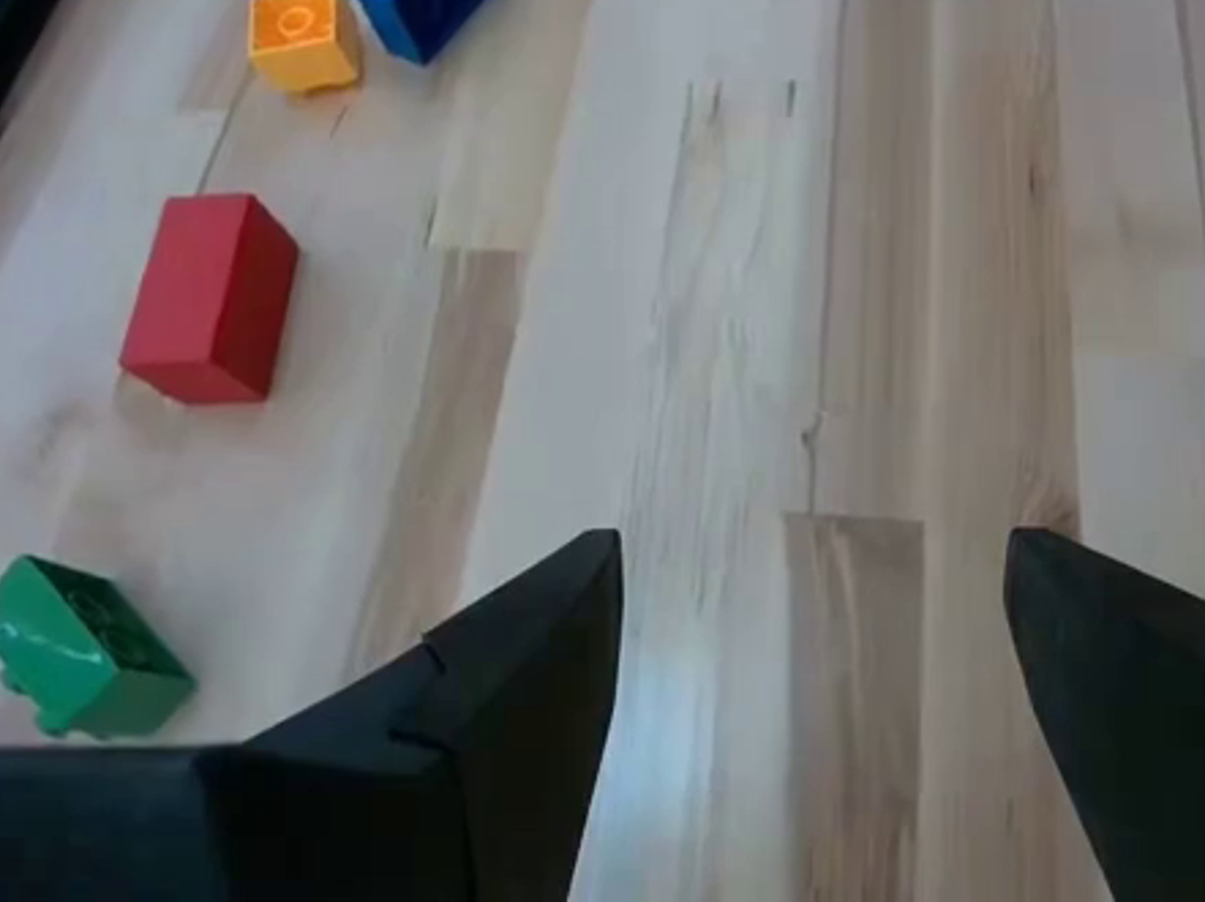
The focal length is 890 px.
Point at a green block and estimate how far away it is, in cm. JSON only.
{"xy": [85, 649], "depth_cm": 22.2}
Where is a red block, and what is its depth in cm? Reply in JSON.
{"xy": [208, 295], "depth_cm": 26.4}
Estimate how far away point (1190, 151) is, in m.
0.29
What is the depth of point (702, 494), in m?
0.26
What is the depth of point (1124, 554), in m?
0.24
